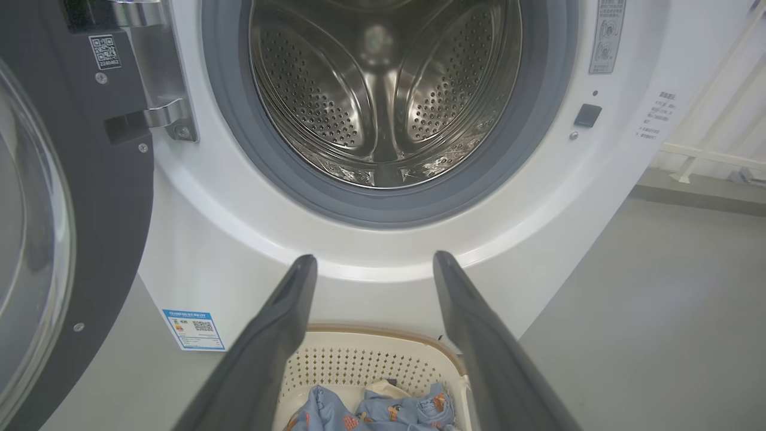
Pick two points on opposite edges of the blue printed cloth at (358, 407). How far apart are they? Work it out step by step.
True span ≈ 19.4 cm
Edge pixels: (302, 407), (452, 407)
Span in pixels = 452 - 302 = 150 px
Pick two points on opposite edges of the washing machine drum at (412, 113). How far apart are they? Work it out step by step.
True span ≈ 31.7 cm
Edge pixels: (222, 113), (555, 113)
Span in pixels = 555 - 222 = 333 px
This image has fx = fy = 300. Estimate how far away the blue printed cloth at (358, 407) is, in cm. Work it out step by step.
Distance from the camera = focal length * true span / span in pixels = 300 * 19.4 / 150 = 38.8 cm
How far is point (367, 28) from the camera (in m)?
0.515
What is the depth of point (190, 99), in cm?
25.7
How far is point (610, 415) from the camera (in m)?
0.501
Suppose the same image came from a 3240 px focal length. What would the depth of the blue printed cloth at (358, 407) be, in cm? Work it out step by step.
Distance from the camera = focal length * true span / span in pixels = 3240 * 19.4 / 150 = 419.0 cm
